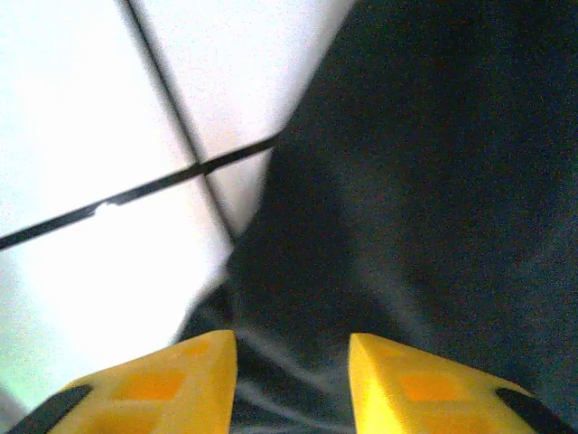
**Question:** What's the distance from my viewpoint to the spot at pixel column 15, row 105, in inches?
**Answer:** 3.8 inches

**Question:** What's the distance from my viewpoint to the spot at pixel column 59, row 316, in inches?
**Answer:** 4.9 inches

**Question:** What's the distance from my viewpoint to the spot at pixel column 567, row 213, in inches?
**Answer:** 5.2 inches

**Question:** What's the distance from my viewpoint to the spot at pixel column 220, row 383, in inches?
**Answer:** 3.0 inches

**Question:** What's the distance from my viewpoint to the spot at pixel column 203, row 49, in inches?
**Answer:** 4.0 inches

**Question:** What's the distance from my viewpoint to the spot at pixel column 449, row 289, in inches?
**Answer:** 5.4 inches

